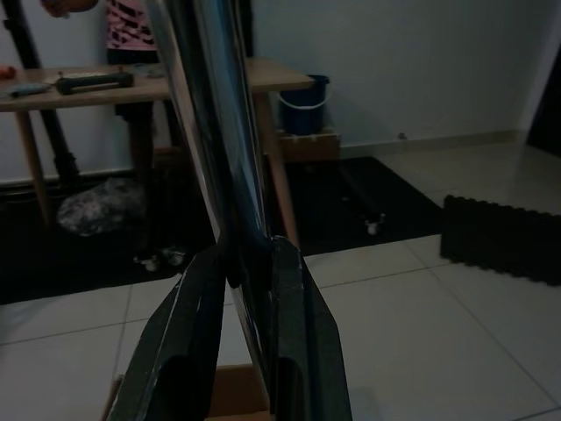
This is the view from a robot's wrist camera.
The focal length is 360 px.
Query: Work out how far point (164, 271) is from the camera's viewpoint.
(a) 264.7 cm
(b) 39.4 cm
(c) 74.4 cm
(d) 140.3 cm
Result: d
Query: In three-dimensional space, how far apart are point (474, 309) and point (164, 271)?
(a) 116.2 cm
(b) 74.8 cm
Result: a
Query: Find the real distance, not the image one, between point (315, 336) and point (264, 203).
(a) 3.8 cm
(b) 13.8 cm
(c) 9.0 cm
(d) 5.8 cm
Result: a
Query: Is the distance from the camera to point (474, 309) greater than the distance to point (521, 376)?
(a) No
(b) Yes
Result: b
